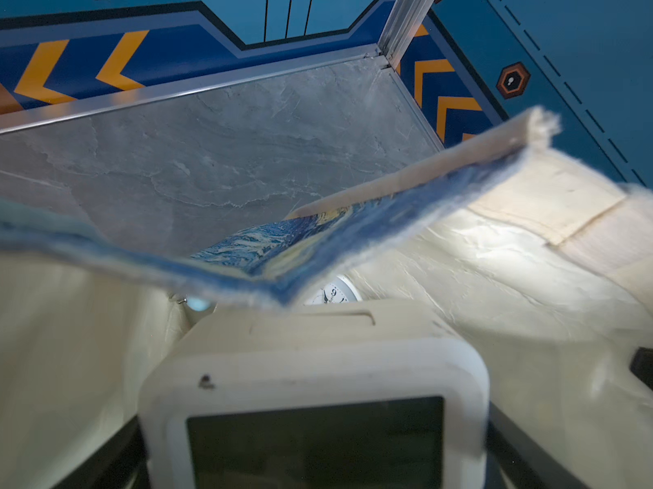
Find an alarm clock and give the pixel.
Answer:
(316, 372)

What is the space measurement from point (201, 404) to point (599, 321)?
21.3 centimetres

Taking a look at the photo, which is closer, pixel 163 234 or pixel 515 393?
pixel 515 393

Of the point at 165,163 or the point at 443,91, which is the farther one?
the point at 443,91

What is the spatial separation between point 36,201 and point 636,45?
0.68m

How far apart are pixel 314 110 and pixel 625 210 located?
1.295 feet

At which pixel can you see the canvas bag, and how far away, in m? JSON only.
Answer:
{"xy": [532, 262], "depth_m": 0.132}

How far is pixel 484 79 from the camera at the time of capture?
445 mm

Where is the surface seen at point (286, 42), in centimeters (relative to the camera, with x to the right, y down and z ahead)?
(-6.5, -30.9, 44.1)

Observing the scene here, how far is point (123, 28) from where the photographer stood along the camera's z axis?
31.3 centimetres

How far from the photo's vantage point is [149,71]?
36.9 centimetres

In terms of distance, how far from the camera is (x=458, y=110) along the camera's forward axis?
1.639ft

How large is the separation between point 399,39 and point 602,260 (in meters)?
0.54

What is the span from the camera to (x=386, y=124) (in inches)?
18.06

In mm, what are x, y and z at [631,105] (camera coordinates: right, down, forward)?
(363, -156, 330)

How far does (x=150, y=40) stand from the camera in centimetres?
33.8

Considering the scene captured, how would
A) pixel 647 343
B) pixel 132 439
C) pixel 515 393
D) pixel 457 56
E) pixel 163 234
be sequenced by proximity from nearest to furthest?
pixel 132 439 → pixel 647 343 → pixel 515 393 → pixel 163 234 → pixel 457 56

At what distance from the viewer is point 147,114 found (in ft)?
1.15

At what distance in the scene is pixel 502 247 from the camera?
12.2 centimetres
